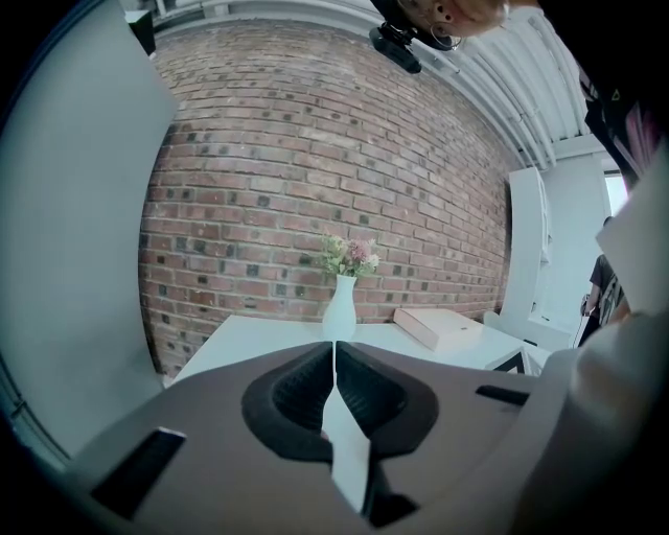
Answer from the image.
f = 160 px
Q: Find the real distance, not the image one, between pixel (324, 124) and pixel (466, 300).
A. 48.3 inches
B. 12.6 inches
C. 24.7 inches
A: A
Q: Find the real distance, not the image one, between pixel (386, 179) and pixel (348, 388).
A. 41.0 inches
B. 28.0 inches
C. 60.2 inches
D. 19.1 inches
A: B
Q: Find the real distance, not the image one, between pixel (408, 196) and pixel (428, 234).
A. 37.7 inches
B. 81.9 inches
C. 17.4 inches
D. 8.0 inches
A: D
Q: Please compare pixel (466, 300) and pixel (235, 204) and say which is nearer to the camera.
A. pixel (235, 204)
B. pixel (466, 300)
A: A
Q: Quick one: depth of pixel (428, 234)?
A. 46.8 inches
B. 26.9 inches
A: B
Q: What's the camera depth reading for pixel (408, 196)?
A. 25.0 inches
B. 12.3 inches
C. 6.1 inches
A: A
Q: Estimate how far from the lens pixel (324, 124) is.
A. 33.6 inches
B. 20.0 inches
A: B
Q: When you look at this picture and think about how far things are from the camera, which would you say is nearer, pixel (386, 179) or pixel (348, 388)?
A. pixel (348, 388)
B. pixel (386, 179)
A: A
